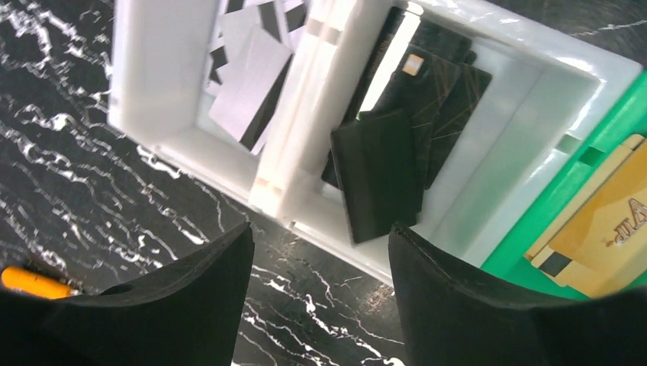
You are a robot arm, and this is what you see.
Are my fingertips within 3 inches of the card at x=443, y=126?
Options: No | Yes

No

